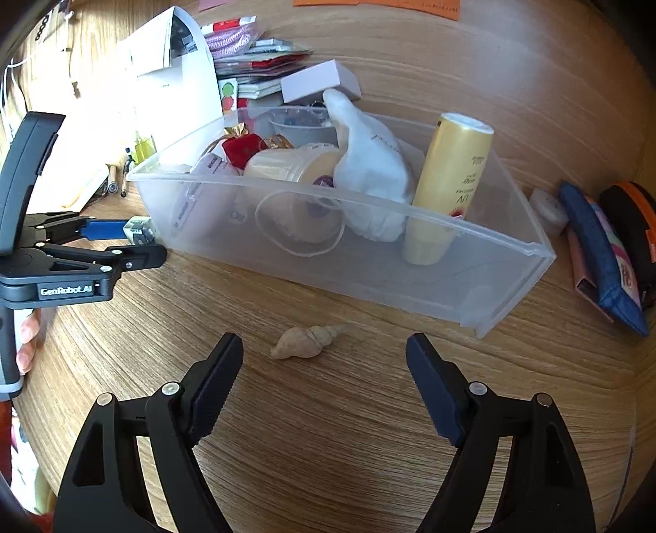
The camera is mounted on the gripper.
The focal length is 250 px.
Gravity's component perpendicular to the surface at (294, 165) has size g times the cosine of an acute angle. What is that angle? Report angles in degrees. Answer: 25°
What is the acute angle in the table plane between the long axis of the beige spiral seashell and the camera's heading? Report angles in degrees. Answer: 71°
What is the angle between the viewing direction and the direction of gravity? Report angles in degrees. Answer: 42°
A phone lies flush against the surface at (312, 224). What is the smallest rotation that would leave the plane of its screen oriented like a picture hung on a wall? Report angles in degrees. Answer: 7°
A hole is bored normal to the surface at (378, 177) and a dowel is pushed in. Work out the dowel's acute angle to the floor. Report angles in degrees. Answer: 19°
